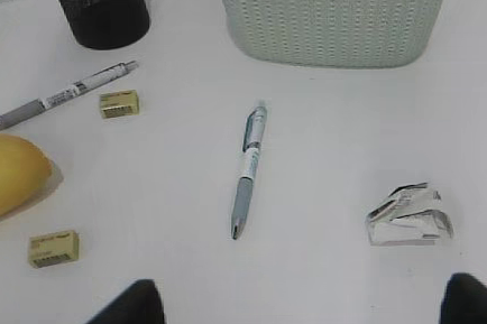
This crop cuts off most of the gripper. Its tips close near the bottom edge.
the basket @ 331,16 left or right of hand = Right
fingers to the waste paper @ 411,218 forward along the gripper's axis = 0.260 metres
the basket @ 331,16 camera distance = 0.469 metres
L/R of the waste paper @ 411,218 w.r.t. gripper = Right
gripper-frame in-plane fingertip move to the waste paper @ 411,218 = Right 0.083 metres, down 0.104 metres
